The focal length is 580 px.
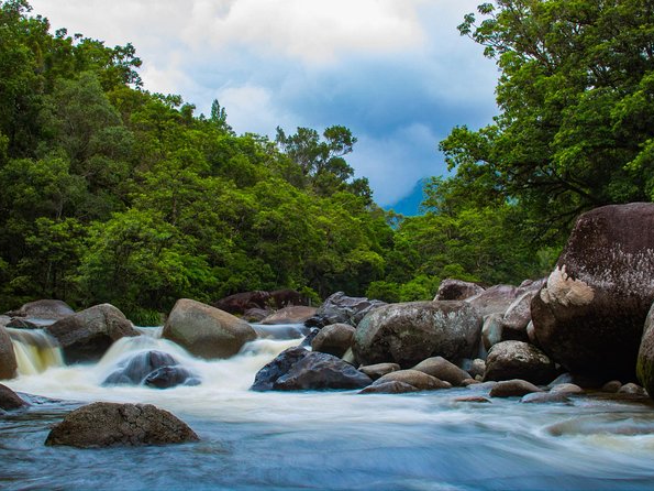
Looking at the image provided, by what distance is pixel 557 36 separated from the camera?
60.8ft

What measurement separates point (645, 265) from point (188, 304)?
1049 centimetres

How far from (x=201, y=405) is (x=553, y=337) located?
5891 mm

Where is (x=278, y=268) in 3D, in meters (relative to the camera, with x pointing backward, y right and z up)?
(-30.37, -2.54, -1.19)

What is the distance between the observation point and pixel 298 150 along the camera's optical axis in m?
63.4

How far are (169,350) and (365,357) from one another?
184 inches

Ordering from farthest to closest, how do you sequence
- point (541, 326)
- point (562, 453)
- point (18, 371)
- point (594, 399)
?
point (18, 371) > point (541, 326) > point (594, 399) > point (562, 453)

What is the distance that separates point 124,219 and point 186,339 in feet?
23.9

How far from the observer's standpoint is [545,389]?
965cm

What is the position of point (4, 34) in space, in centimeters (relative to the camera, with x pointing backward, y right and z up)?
(-2471, -1371, 896)

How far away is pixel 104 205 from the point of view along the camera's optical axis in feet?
87.2

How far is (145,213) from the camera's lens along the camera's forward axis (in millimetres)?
22427

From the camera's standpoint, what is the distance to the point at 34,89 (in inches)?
1176

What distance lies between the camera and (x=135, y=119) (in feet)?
114

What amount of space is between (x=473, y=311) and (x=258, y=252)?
17960mm

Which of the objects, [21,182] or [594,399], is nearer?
[594,399]

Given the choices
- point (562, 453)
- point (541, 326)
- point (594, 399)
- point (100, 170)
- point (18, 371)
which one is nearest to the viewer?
point (562, 453)

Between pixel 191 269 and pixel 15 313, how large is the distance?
6.52 m

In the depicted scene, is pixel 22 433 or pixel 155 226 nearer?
pixel 22 433

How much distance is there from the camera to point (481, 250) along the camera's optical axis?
34.4 m

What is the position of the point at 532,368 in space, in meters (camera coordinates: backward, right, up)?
(-10.39, 3.71, -2.21)

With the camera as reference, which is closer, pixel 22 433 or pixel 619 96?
pixel 22 433

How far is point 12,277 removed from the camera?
23010 millimetres
